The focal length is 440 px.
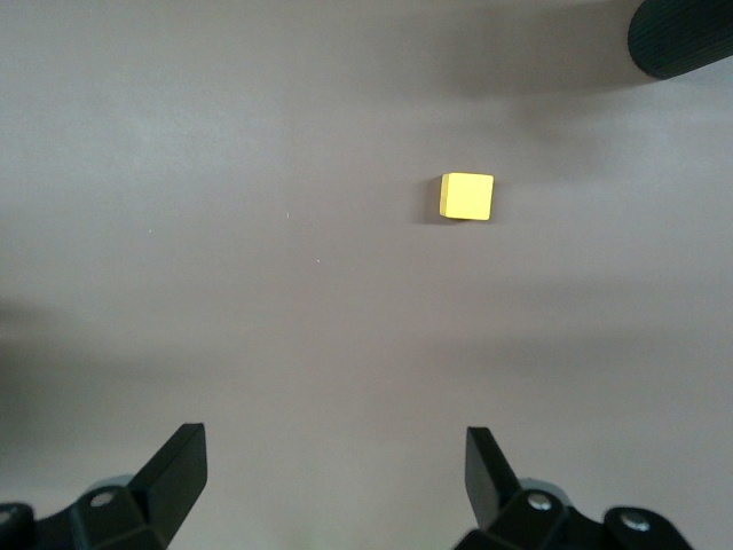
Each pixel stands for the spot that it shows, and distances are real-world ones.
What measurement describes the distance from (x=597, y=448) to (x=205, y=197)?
24.26 inches

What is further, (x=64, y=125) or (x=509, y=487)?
(x=64, y=125)

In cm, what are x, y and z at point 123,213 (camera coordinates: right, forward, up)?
(-30.7, 54.9, 7.9)

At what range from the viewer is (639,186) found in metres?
0.538

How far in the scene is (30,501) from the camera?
62.8cm

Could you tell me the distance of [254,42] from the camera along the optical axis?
51.0 centimetres

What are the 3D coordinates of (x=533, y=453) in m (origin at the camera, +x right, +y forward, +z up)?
(0.225, 0.606, -0.243)

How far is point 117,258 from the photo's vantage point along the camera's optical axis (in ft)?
1.835

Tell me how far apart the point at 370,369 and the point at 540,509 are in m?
0.490

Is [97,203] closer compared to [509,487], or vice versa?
[509,487]

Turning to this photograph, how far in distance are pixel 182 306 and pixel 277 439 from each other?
0.723ft

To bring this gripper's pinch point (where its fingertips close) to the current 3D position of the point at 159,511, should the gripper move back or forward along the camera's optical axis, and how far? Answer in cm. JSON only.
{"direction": "back", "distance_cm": 4.6}

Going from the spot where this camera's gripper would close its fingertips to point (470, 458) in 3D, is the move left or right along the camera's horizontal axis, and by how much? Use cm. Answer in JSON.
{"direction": "right", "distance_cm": 4.4}

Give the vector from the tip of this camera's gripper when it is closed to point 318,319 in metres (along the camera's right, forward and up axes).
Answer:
(-0.054, 0.409, 0.005)

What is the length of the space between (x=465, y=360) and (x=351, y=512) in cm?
27.6

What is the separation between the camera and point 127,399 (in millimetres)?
596

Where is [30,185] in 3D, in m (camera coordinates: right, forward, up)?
(-0.419, 0.543, 0.113)

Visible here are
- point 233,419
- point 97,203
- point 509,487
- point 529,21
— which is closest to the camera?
point 509,487

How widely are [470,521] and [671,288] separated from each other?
41.9cm

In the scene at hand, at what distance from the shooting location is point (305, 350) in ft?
1.905

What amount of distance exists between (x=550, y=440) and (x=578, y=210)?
1.022ft

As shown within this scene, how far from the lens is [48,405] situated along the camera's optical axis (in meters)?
0.599

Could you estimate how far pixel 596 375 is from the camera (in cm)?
58.4

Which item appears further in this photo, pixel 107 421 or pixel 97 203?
pixel 107 421

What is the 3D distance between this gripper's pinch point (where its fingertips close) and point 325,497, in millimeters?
526

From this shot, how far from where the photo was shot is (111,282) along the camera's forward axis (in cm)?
56.5

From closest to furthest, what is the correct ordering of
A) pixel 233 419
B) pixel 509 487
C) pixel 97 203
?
pixel 509 487
pixel 97 203
pixel 233 419
